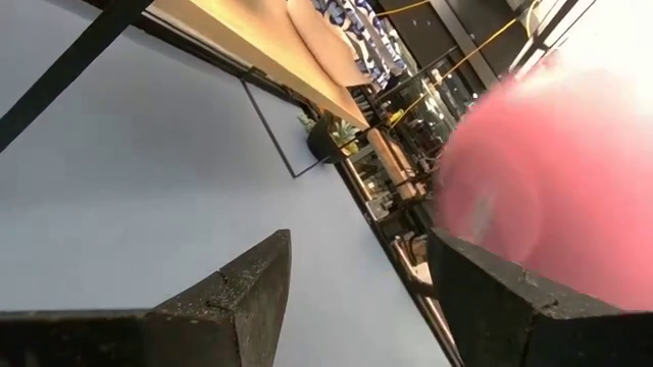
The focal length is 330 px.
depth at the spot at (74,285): 7.2 inches.
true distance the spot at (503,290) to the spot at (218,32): 6.4 inches.
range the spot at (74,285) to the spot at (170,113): 7.4 inches.
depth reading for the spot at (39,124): 8.2 inches.
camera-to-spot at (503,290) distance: 2.6 inches.
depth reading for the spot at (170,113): 12.6 inches.
